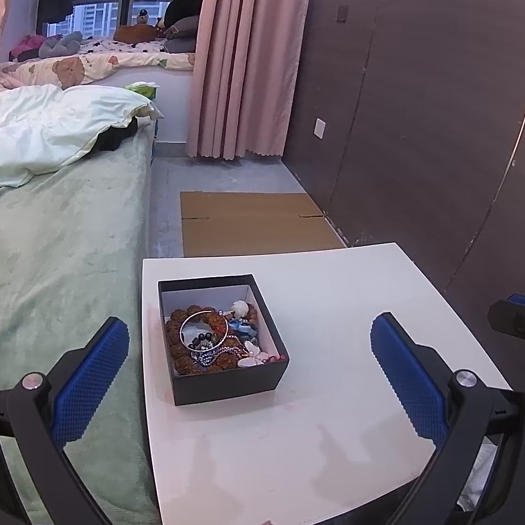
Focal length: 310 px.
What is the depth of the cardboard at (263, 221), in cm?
148.4
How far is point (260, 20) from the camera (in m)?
1.391
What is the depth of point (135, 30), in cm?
188.4
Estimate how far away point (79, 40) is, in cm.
173.3
